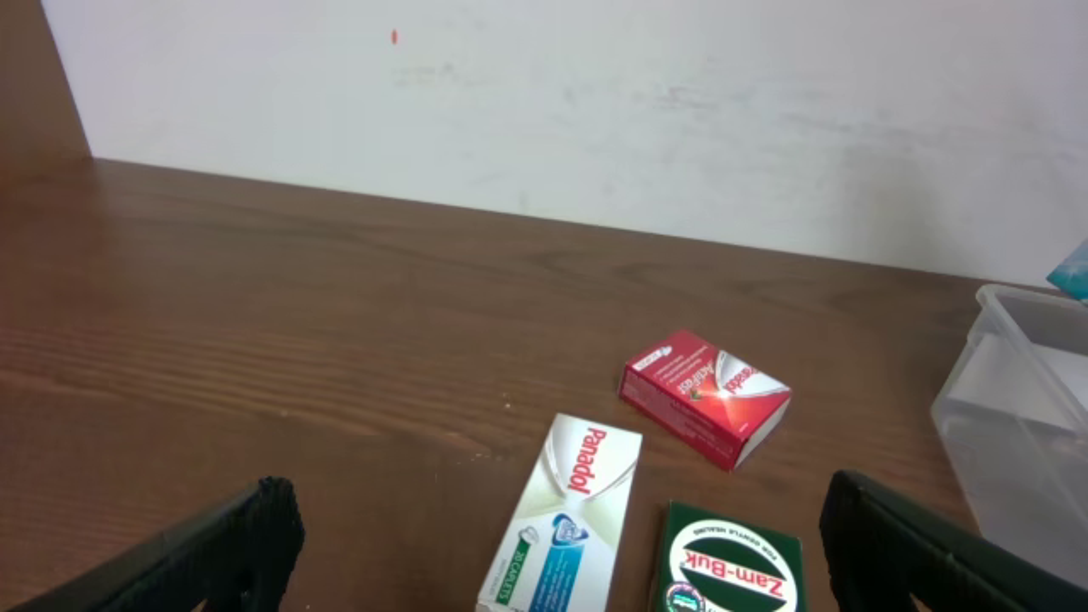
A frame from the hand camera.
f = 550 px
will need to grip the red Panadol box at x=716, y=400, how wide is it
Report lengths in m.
Probably around 0.088 m.
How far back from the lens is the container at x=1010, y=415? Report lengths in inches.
That's 11.8 in.
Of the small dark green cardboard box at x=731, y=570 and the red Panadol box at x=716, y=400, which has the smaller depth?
It's the small dark green cardboard box.
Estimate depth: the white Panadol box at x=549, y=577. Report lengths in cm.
23.1 cm.
